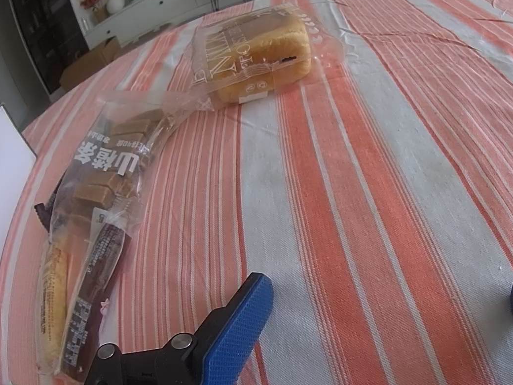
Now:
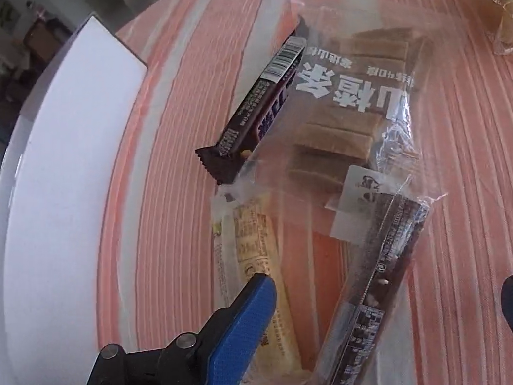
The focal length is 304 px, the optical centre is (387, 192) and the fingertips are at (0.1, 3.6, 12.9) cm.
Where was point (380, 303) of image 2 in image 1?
[88, 297]
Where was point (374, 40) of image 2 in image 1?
[129, 121]
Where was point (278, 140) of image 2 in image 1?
[66, 196]
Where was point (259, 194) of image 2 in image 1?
[59, 235]
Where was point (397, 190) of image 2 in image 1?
[112, 221]
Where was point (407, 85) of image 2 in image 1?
[137, 149]
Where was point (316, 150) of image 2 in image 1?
[81, 199]
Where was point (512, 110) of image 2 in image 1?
[212, 154]
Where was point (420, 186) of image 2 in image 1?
[134, 220]
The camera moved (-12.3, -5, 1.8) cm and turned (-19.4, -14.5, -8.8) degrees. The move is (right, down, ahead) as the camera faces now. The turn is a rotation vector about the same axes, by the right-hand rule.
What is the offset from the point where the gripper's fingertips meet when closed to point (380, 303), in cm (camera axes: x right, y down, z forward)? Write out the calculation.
In image 1: (88, 297)
Lens distortion: too large to triangulate
Depth by eye ≈ 11.4 cm
Right of the camera = (x − centre x) × depth ÷ focal length = (380 − 387) × 11.4 ÷ 304 = -0.3 cm
Down from the camera = (y − centre y) × depth ÷ focal length = (303 − 192) × 11.4 ÷ 304 = 4.2 cm
From the fingertips = (right, down, depth) − fingertips = (-0.3, 4.2, 11.4) − (0.1, 3.6, 12.9) = (-0.4, 0.6, -1.5) cm
Is that point where the fingertips would close? yes
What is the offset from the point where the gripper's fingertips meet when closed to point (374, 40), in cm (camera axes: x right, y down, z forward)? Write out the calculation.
In image 1: (129, 121)
Lens distortion: too large to triangulate
Depth by eye ≈ 14.7 cm
Right of the camera ≈ -0.7 cm
Down from the camera ≈ -8.0 cm
From the fingertips = (right, down, depth) − fingertips = (-0.7, -8.0, 14.7) − (0.1, 3.6, 12.9) = (-0.8, -11.6, 1.8) cm
Is that point where the fingertips would close? no
